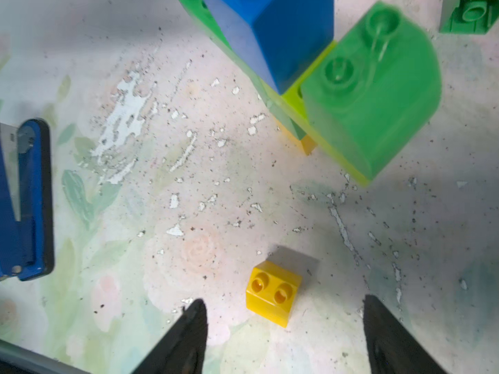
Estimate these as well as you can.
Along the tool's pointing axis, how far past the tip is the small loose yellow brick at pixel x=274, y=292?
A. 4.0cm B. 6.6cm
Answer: A
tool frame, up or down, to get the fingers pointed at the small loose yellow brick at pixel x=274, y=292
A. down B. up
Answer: A
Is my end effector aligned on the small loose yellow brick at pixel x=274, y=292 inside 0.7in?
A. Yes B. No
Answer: B
